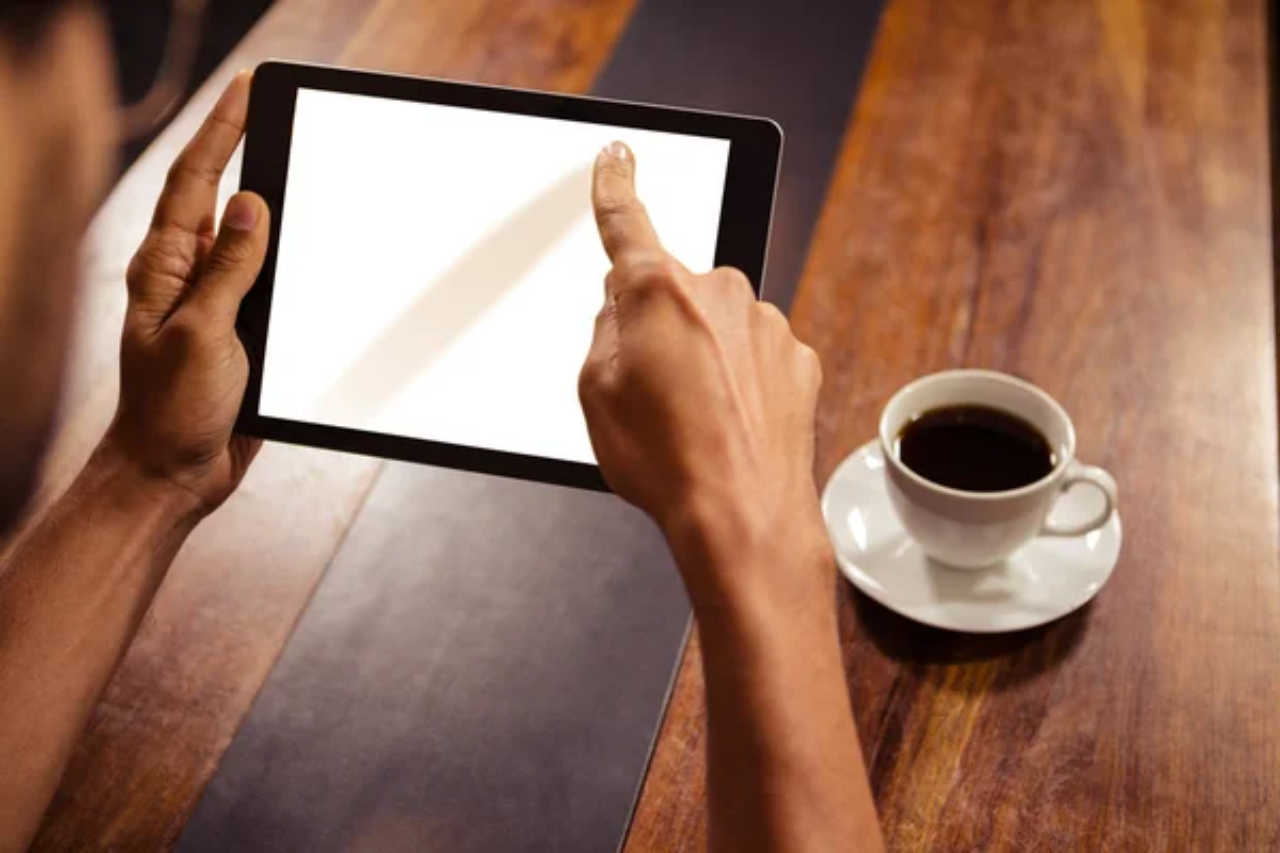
camera-to-tablet seen at x=464, y=259 distance (centimeters) = 91.3
the white ceramic cup seen at x=986, y=512 camera range (centimeters) = 88.7
camera depth of point x=188, y=369 (centimeters) = 88.9
lens-to-white saucer distance (centimeters) = 94.0
lens-to-point x=568, y=126 distance (centimeters) = 89.8
distance from camera to point x=1170, y=291 (centimeters) = 111.5
the white saucer seen at x=961, y=589 distance from the white ceramic cup seen at x=986, y=512 (centimeters) = 6.6
